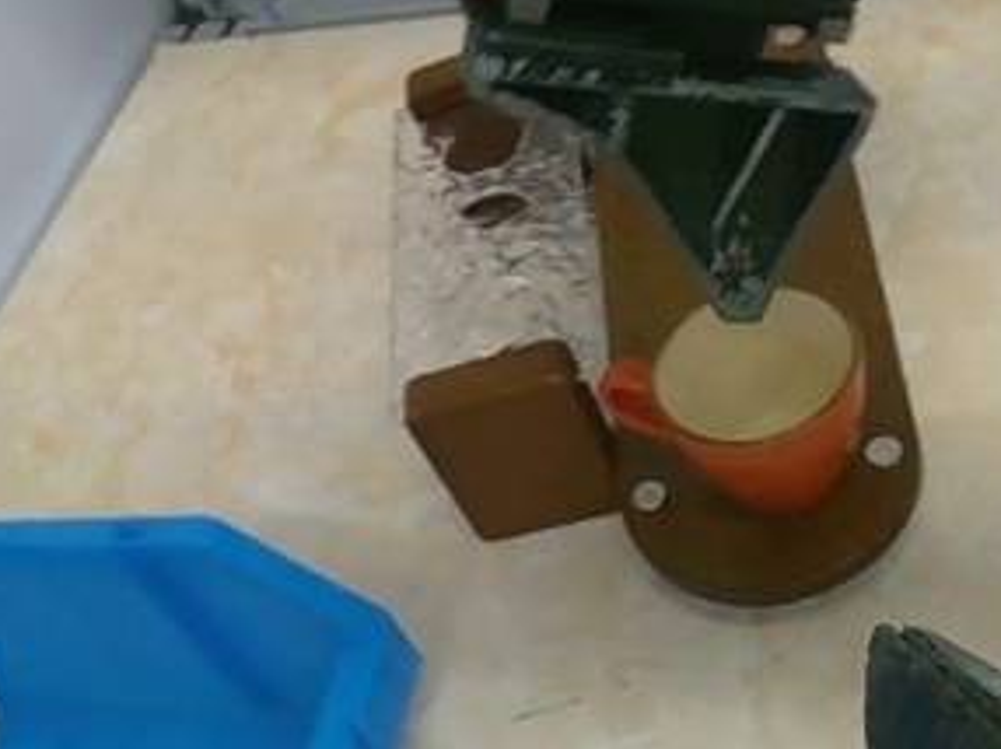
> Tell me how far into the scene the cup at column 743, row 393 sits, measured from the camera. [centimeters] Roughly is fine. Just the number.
46
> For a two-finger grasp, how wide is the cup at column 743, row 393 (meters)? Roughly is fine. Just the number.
0.07
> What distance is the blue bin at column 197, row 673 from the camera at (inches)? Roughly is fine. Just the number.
21
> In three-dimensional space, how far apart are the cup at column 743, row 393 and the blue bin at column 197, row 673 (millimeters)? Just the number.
219
